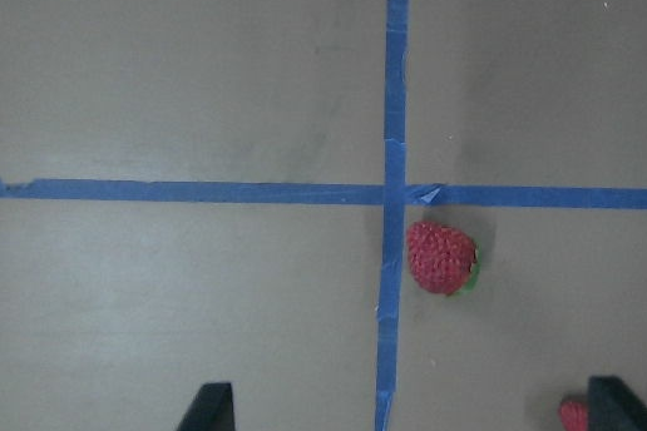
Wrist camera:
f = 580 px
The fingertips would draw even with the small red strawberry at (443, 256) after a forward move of 9.8 cm.
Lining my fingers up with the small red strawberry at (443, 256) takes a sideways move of 2.2 cm to the right.
